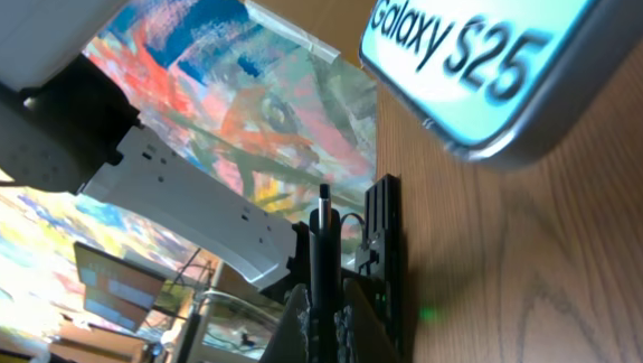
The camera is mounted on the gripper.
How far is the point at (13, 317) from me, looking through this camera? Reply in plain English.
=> From the lens, the point at (13, 317) is about 10.2 feet away.
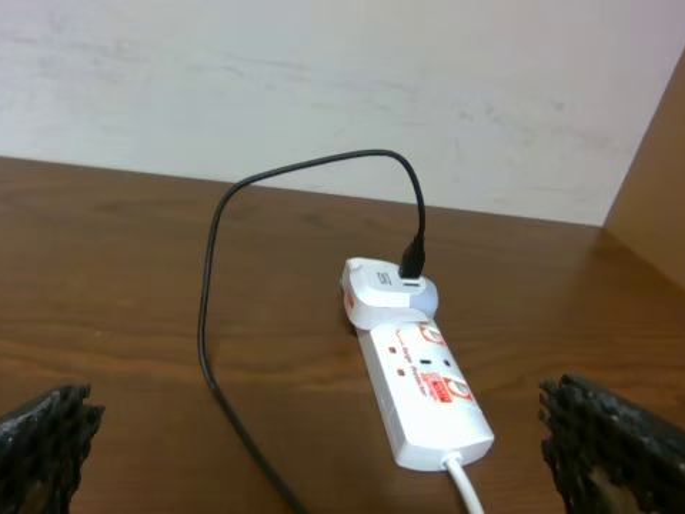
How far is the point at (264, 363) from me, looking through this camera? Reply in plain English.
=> From the lens, the point at (264, 363) is about 1.1 feet away.
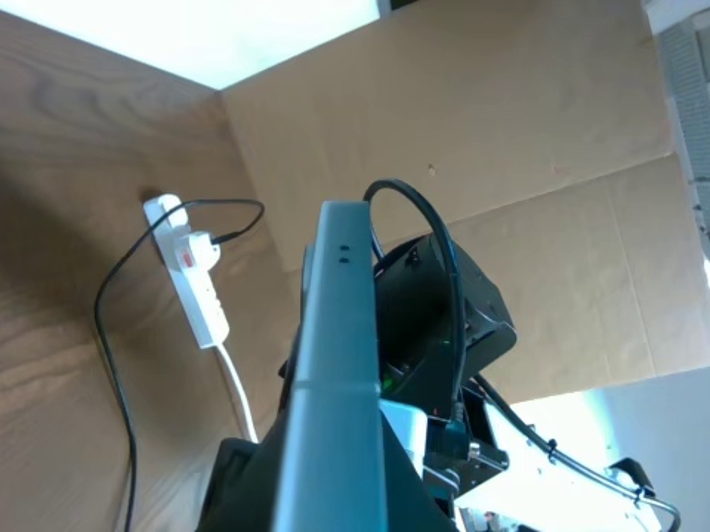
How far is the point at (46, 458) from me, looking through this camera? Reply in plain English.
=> From the lens, the point at (46, 458) is about 1.2 feet away.
